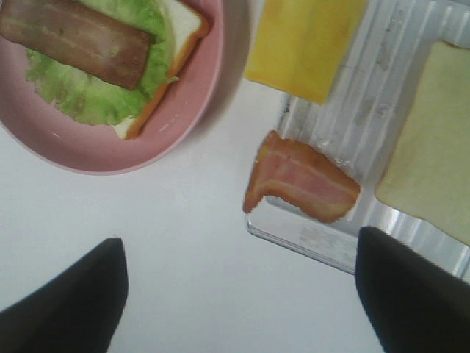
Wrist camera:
Does the TCP fall short of the bacon strip at x=291, y=172 after 30 centimetres along its heading?
A. Yes
B. No
B. No
Which way is the tray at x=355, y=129 from the hand, and how far along each of the hand's axes?
A. left: 9 centimetres, then up: 0 centimetres, then forward: 15 centimetres
B. right: 9 centimetres, then up: 0 centimetres, then forward: 15 centimetres
B. right: 9 centimetres, then up: 0 centimetres, then forward: 15 centimetres
Is the gripper's aim off the bacon strip at x=291, y=172 by no more than 2 centimetres?
A. Yes
B. No
B. No
Up or down, and how much, to bring the fingers in line with the sandwich at x=105, y=76 in the wrist camera picture?
A. down: 4 centimetres
B. up: 4 centimetres
B. up: 4 centimetres
Check the distance from my fingertips to the plate at x=74, y=146.
A. 22 centimetres
B. 32 centimetres
A. 22 centimetres
I need to center on the sandwich at x=105, y=76. Shift left or right?
A. right
B. left
B. left
